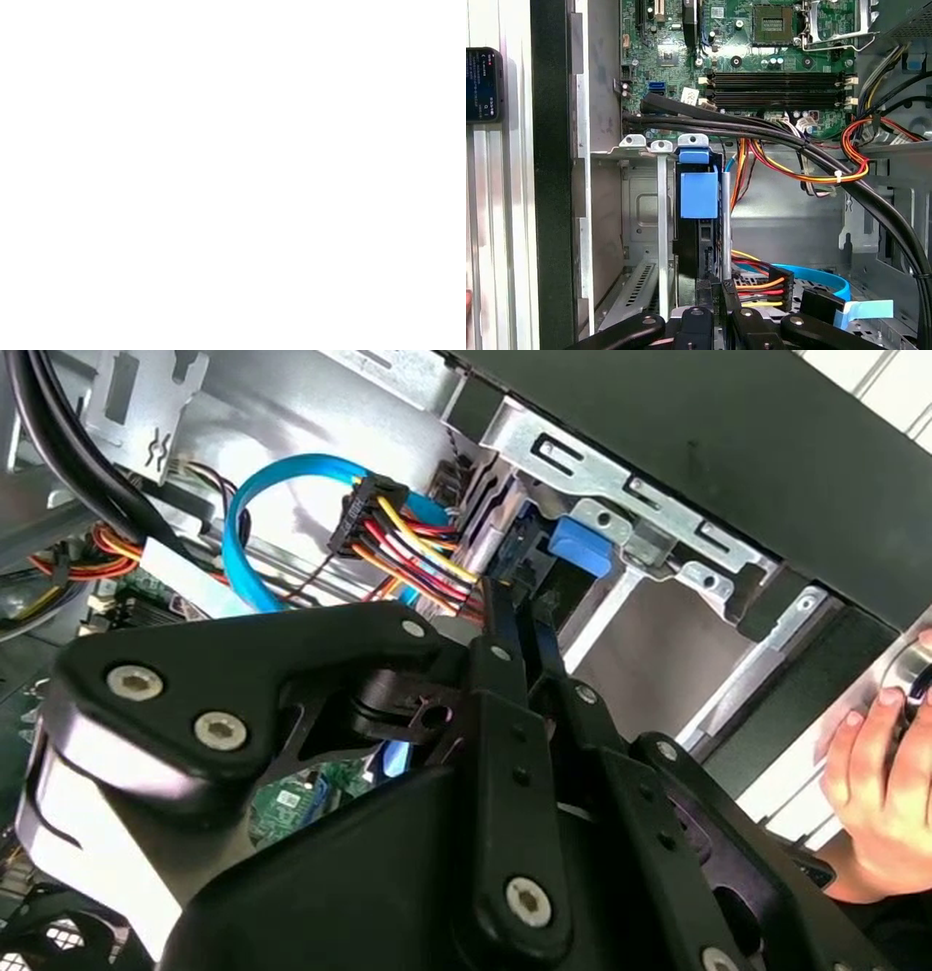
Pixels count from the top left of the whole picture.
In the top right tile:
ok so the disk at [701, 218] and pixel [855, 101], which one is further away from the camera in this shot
pixel [855, 101]

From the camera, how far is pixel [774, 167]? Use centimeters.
24 cm

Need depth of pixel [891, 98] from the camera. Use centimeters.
29 cm

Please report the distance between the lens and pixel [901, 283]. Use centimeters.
23 cm

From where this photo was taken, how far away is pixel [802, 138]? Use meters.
0.25 m

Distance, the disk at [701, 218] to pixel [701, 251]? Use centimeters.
2 cm

